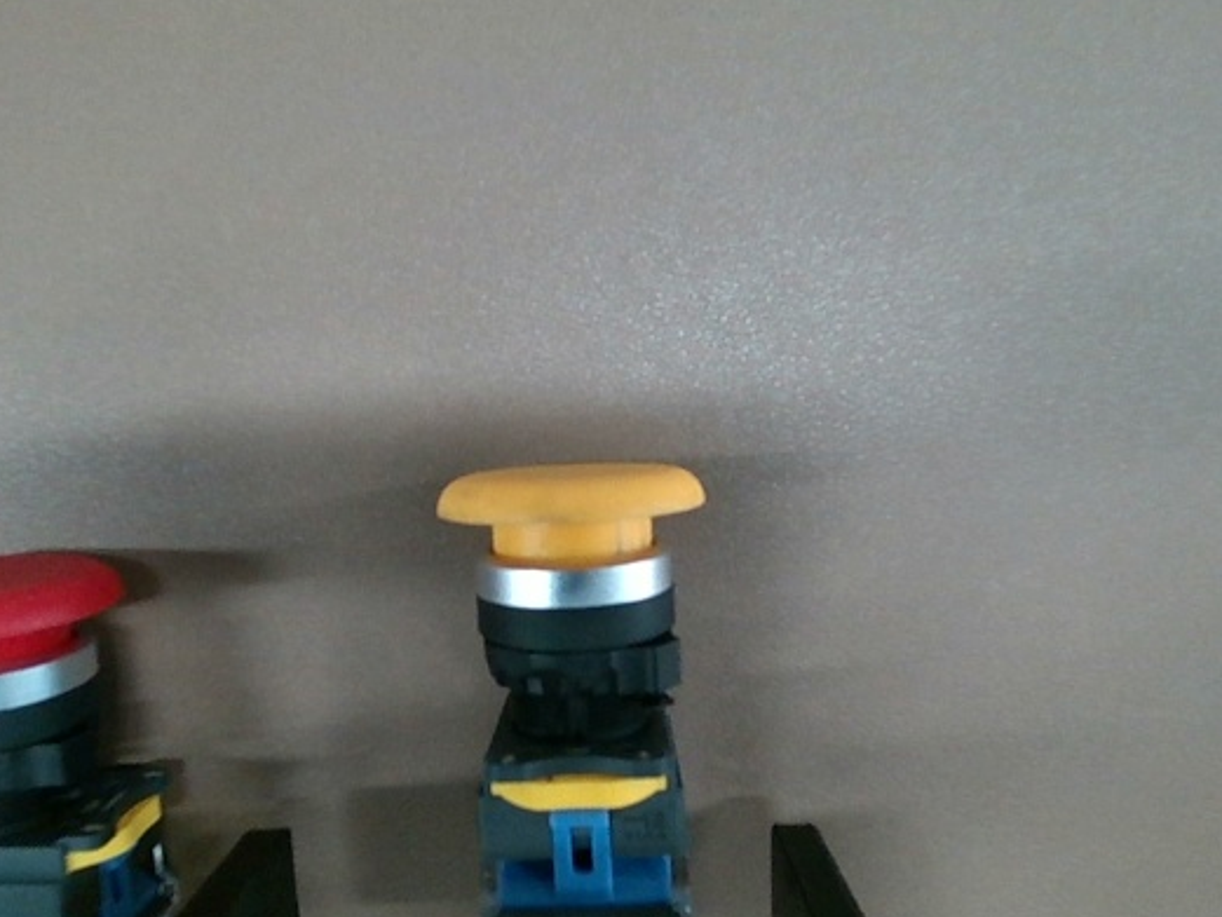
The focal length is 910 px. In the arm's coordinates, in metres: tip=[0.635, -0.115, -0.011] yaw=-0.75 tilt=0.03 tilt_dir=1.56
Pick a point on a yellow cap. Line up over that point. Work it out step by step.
Yellow cap: at (552, 512)
Going straight down, the gripper lands at: (531, 852)
Offset right in the image ≈ 0.006 m
Offset up in the image ≈ 0.063 m
Image right, in the arm's axes = (cos(yaw), sin(yaw)) = (cos(-0.75), sin(-0.75)) = (0.732, -0.682)
Image up, in the arm's axes = (-sin(yaw), cos(yaw)) = (0.682, 0.732)
Move = offset right · image right + offset up · image up = 0.006 · (0.732, -0.682) + 0.063 · (0.682, 0.732) = (0.047, 0.042) m
Target = tip + move = (0.635, -0.115) + (0.047, 0.042) = (0.682, -0.073) m
Length of the move = √(0.047² + 0.042²) = 0.063 m
Lined up already (within 0.02 m)? 0.063 ≥ 0.02, so no
